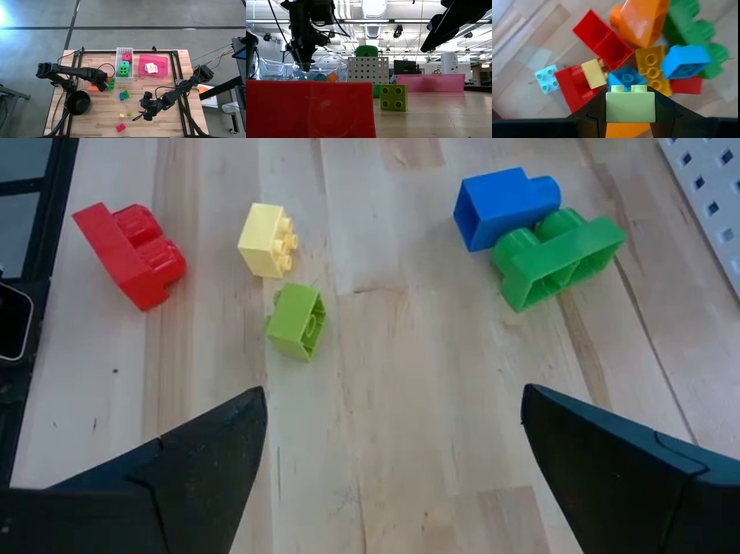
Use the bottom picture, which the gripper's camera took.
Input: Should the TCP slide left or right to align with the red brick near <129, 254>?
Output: left
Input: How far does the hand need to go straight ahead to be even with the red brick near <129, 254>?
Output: roughly 12.2 cm
